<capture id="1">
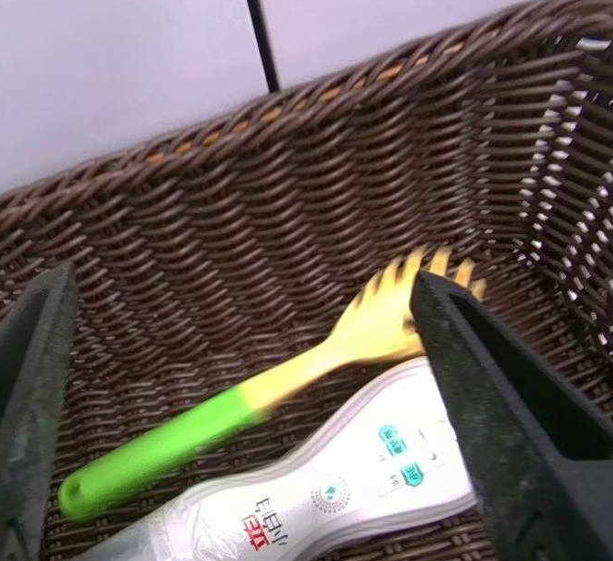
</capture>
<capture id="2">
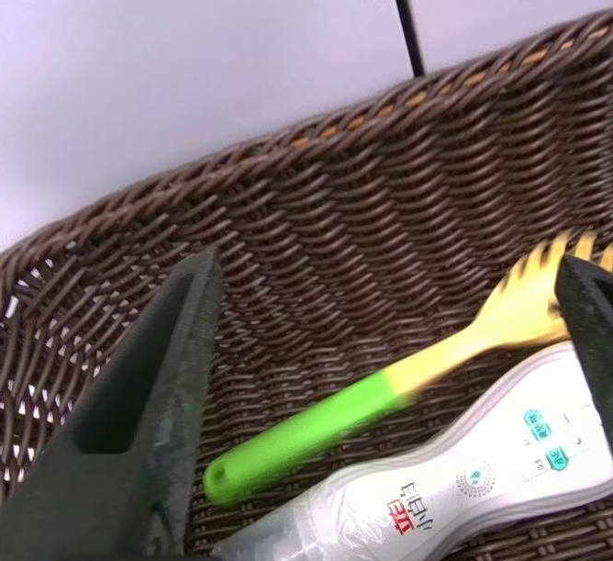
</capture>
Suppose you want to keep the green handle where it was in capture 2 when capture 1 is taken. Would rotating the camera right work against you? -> Yes.
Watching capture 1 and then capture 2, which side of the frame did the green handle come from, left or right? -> Left.
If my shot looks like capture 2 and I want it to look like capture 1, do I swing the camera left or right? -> Right.
